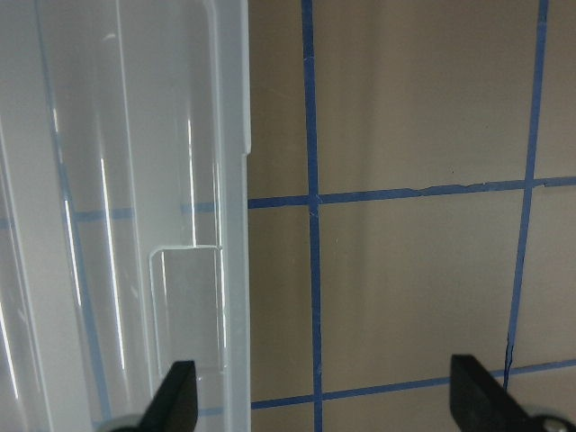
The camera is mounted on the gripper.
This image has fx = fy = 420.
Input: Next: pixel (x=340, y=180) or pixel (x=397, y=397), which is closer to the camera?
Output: Pixel (x=340, y=180)
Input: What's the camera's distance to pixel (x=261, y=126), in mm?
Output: 402 millimetres
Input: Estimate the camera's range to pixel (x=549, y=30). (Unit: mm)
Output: 415 millimetres
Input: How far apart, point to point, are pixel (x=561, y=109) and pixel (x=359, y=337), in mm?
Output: 330 millimetres
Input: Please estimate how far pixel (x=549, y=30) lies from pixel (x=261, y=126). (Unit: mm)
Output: 305 millimetres
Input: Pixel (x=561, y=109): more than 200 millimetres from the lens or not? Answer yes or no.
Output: Yes
